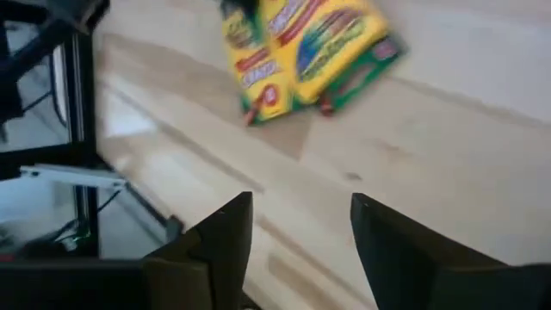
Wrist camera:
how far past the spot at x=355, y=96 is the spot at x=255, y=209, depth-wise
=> Estimated 3.5 inches.
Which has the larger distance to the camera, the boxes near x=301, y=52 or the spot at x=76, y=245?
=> The spot at x=76, y=245, it's more distant.
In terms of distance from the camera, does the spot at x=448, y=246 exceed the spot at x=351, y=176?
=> No
